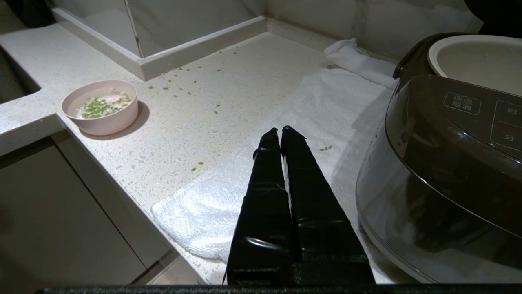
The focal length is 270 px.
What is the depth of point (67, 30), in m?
0.765
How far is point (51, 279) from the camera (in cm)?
69.1
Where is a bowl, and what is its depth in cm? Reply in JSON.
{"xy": [107, 125], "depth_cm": 43.6}
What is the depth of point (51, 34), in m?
0.745
